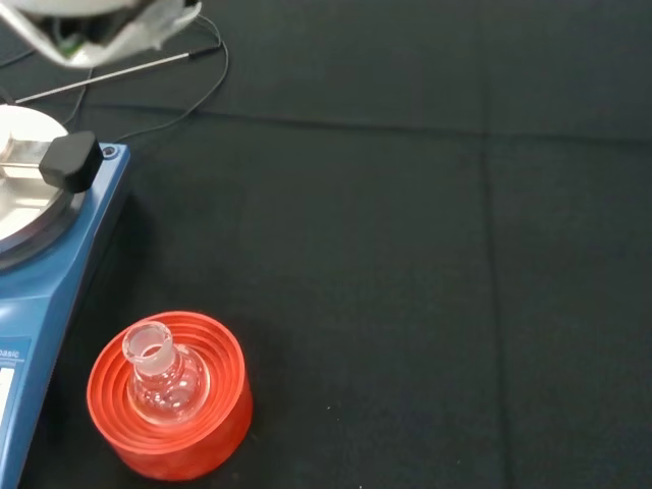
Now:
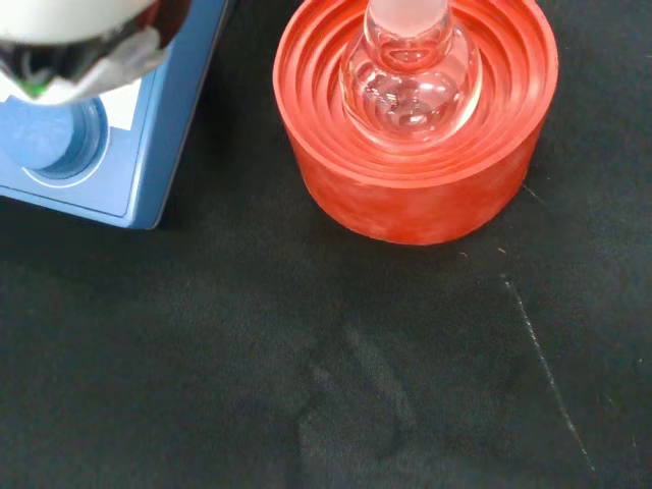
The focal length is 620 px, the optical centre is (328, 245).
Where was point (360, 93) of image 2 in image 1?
[141, 397]
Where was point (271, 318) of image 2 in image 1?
out of view
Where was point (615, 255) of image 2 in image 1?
[298, 467]
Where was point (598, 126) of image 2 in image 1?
[288, 390]
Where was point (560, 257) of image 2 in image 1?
[269, 474]
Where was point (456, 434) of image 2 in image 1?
out of view
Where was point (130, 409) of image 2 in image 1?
out of view
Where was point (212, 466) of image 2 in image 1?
out of view
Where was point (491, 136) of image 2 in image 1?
[215, 413]
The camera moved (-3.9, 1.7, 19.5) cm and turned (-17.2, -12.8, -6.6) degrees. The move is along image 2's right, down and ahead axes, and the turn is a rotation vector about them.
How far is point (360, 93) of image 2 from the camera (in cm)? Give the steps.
Match in image 1: (141, 397)
Lens distortion: small
Corrected for the turn = (141, 397) rotated by (17.2, 12.8, 6.6) degrees = (283, 192)
Disparity in y = 192 - 93 = 99 px
Pixels from centre = 192 - 245 = -53 px
Depth = (focal length × move down - pixels from centre × move ahead) / disparity = (620 × 1.7 - (-53) × 19.5) / 99 = (1054 - (-1033.5)) / 99 = 2087.5 / 99 = 21.1 cm
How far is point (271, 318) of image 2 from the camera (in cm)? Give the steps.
Match in image 1: out of view, so can't triangulate
Estimated depth ≈ 23.2 cm
